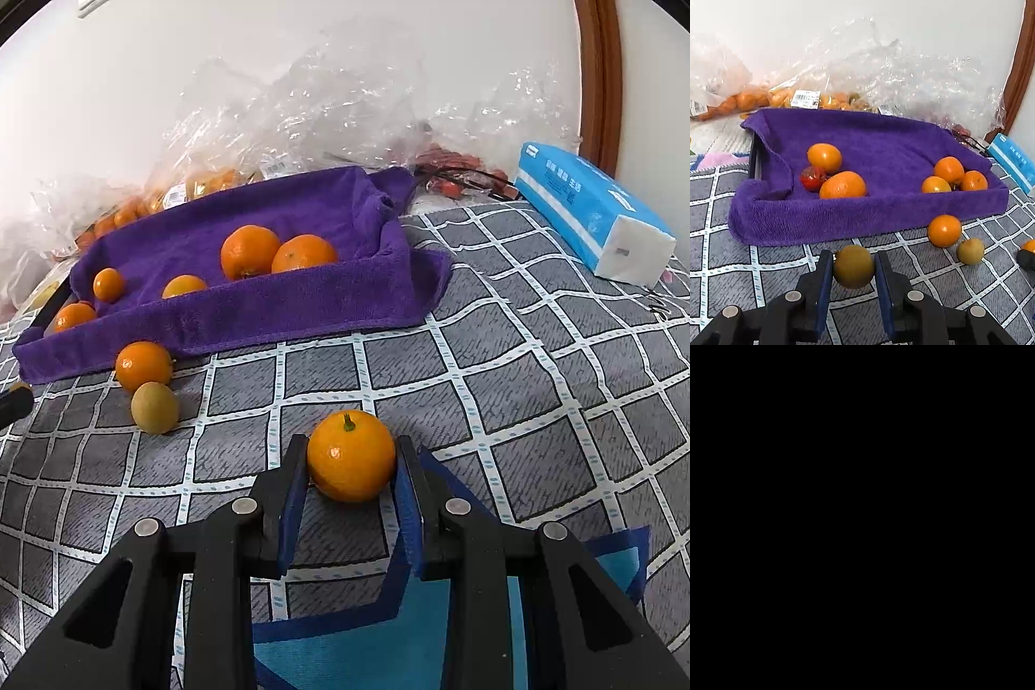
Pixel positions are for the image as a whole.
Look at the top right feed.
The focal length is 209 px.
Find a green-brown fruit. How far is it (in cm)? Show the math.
Position in the image: (853, 265)
Opposite edges: (854, 244), (854, 289)
Span in the image = 289 − 244 = 45 px
Physical span ≈ 2.5 cm
Depth = focal length × physical span ÷ span in the image = 209 × 2.5 ÷ 45 = 11.6 cm
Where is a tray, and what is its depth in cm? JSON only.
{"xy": [867, 210], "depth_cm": 16.1}
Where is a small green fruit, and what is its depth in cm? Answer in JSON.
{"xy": [971, 250], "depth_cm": 16.7}
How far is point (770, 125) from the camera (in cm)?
25.9
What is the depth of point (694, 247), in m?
0.129
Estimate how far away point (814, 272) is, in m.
0.094
